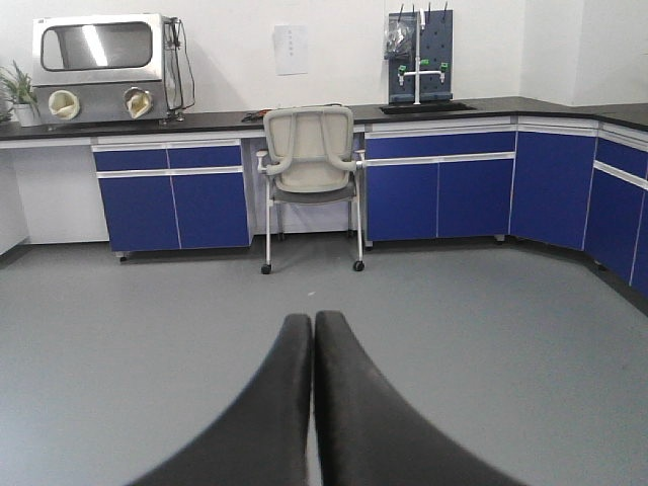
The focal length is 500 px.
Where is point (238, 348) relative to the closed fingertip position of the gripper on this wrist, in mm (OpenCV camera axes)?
(-285, 463, 1794)

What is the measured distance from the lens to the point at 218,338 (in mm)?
1999

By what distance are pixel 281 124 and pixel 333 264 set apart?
792 millimetres

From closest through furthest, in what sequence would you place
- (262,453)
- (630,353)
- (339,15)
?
(262,453), (630,353), (339,15)

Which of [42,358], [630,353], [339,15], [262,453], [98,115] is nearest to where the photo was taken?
[262,453]

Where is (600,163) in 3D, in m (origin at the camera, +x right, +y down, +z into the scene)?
(1.305, -0.259, 2.270)

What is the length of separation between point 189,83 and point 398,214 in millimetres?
1557

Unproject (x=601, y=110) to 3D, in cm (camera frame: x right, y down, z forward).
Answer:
(137.5, -52.2, 238.3)

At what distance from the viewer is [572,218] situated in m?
2.45

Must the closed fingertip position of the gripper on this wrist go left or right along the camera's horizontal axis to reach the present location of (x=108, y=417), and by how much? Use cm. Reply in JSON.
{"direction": "left", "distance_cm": 65.0}

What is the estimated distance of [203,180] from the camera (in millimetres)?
2648

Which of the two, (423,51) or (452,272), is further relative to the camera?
(423,51)

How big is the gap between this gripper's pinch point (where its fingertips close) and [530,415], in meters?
1.63

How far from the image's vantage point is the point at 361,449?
0.07 meters

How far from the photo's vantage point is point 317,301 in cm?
225.5

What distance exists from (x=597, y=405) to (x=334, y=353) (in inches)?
69.23

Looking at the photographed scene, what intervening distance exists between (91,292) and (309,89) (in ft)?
5.75

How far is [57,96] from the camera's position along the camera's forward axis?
8.598ft

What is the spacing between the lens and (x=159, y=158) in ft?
8.55

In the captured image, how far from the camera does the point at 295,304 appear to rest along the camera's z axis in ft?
7.36

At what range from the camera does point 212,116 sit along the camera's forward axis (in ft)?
9.66

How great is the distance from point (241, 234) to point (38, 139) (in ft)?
3.75

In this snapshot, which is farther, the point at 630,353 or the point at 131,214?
the point at 131,214

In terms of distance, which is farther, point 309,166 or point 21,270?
point 21,270

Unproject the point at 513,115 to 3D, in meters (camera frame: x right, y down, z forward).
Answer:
(1.017, -0.530, 2.531)

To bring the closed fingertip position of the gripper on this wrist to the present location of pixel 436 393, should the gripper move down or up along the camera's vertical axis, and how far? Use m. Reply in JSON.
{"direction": "down", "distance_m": 0.530}

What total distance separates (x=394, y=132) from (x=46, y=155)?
2.00 metres
